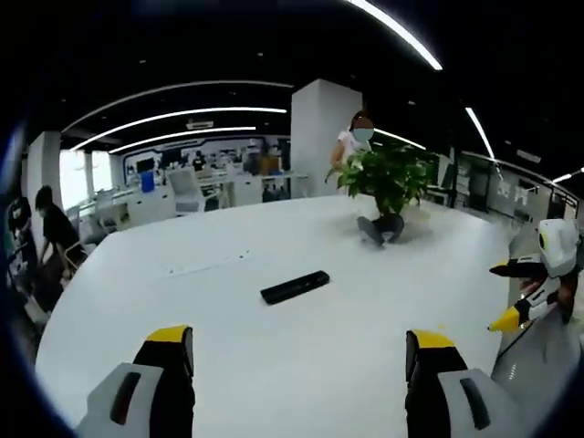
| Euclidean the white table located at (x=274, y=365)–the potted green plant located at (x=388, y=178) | 0.602 m |
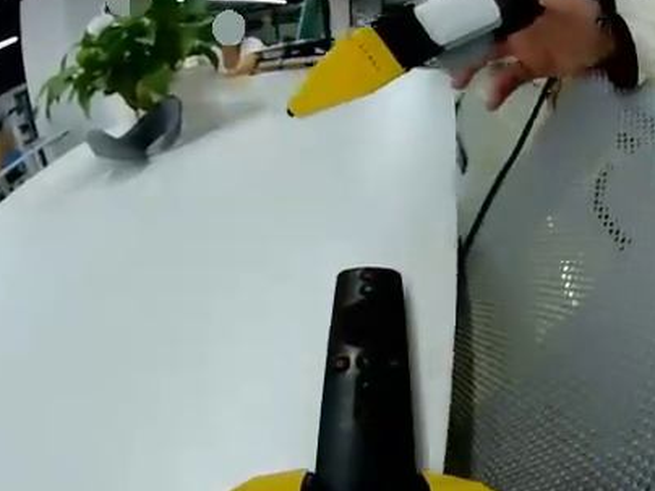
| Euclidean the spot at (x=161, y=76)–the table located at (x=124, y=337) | 0.478 m |
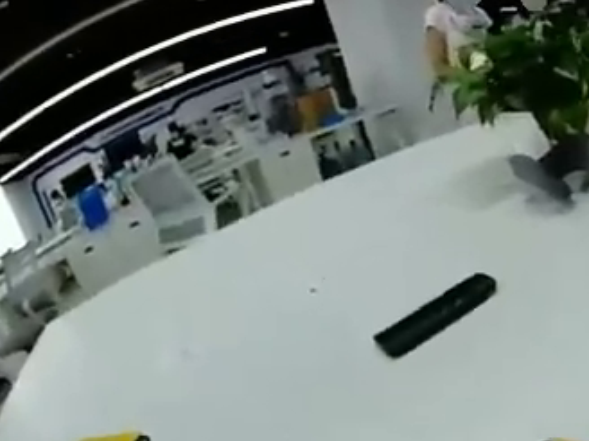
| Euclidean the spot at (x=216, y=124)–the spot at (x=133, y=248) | 2.931 m |
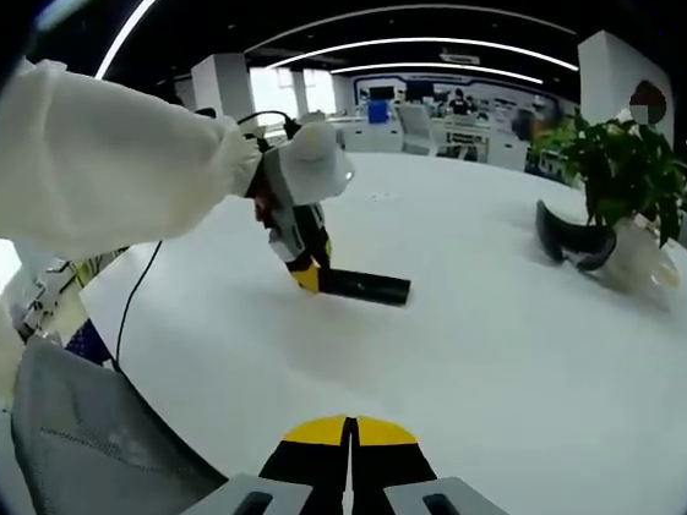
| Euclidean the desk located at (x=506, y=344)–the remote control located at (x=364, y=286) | 0.183 m |
